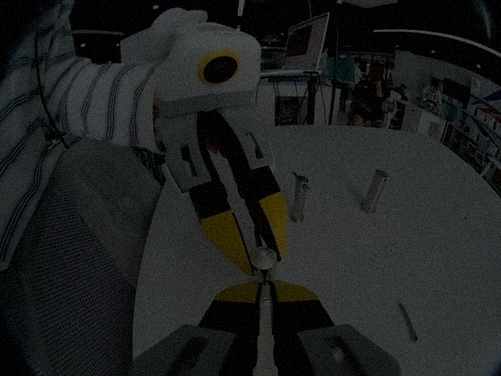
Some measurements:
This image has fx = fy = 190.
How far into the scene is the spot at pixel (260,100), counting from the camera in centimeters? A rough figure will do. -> 179
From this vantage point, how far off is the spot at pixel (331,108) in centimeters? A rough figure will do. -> 170
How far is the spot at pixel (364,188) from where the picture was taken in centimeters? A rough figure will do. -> 28
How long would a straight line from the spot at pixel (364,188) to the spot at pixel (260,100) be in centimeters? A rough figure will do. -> 177
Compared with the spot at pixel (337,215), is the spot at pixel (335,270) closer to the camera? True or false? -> True
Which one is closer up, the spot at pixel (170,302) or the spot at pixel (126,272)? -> spot at pixel (170,302)
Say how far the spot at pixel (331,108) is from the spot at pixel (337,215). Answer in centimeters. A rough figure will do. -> 186
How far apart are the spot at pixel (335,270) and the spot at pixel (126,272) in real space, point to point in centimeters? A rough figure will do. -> 26
